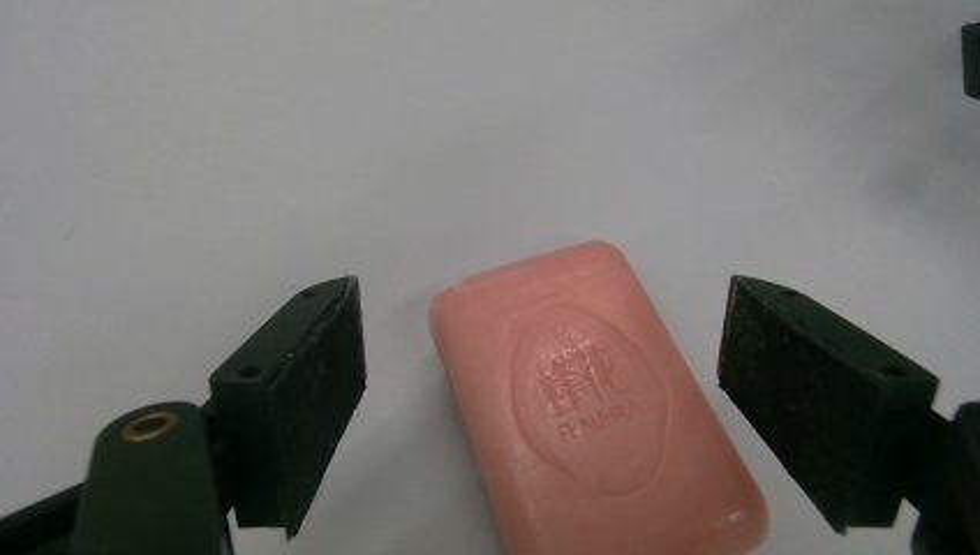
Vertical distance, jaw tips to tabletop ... 3.2 centimetres
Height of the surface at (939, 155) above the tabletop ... 0.0 centimetres
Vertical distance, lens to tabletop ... 13.4 centimetres
